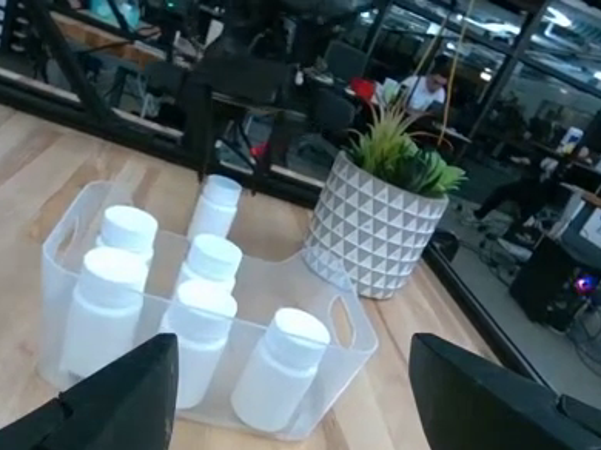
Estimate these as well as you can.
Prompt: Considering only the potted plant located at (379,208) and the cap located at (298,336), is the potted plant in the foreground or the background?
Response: the background

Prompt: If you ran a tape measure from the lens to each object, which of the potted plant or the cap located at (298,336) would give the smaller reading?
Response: the cap

